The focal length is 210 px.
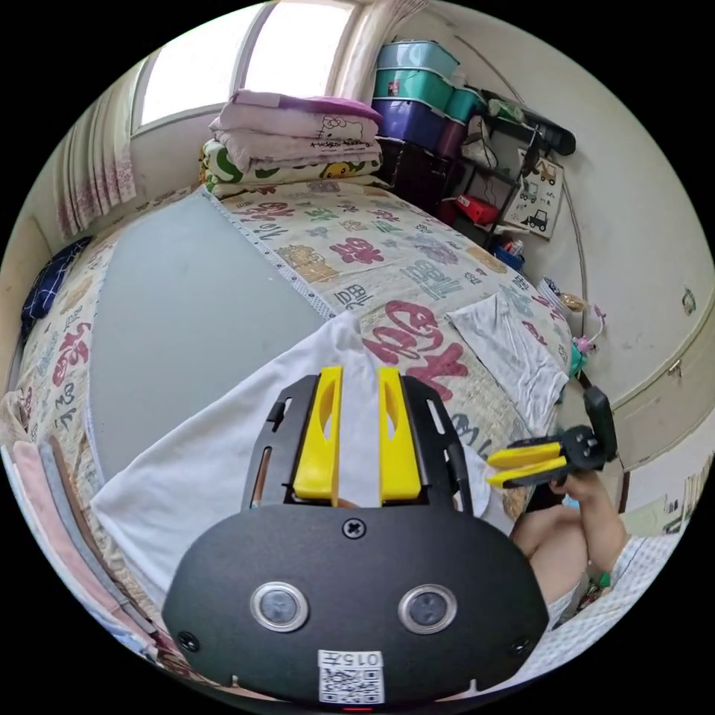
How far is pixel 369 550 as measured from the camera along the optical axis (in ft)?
0.131

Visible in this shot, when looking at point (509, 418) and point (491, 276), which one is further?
point (491, 276)

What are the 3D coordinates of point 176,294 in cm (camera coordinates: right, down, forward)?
(-32.3, -12.3, 27.2)

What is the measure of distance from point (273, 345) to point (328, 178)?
3.036ft

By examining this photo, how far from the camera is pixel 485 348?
1.180ft

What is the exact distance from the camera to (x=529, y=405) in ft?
1.040

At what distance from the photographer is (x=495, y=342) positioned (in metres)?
0.373

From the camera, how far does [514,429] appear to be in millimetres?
288

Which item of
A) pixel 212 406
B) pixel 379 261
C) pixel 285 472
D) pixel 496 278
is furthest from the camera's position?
pixel 496 278

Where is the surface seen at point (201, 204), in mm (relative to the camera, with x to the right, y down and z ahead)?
(-581, -587, 494)

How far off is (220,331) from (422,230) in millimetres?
690

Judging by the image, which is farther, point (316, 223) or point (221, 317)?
point (316, 223)

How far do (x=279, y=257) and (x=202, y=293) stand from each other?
0.171 m

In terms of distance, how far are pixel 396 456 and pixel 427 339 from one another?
0.987 ft

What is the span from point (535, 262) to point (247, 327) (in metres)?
1.809

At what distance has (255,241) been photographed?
0.392 metres

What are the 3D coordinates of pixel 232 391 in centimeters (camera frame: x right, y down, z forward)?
(-14.3, 3.1, 20.8)

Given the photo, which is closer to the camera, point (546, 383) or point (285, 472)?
point (285, 472)

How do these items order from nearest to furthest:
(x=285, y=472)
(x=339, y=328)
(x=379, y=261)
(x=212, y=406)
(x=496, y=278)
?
(x=285, y=472), (x=212, y=406), (x=339, y=328), (x=379, y=261), (x=496, y=278)

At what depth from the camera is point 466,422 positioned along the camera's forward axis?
280 mm

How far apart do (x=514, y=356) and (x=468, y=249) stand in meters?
0.483

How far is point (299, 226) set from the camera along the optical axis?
46.6cm

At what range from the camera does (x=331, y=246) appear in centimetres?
43.5
